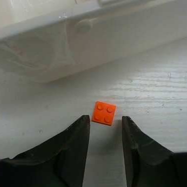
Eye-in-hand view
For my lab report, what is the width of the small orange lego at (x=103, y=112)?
17 millimeters

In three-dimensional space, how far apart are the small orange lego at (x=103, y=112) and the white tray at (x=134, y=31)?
71 millimeters

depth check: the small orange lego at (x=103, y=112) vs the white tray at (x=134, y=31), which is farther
the small orange lego

